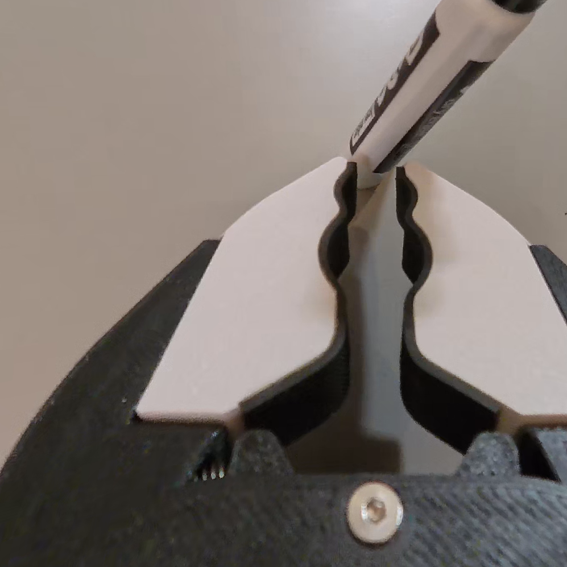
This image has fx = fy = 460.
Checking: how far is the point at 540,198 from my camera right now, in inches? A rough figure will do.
7 inches.

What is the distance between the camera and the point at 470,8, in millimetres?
71 millimetres.

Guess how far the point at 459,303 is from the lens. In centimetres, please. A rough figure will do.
8 centimetres.

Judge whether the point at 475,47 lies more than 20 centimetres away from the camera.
No.

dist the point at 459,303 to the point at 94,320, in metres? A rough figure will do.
0.10 metres.

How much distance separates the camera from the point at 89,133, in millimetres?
151 millimetres.

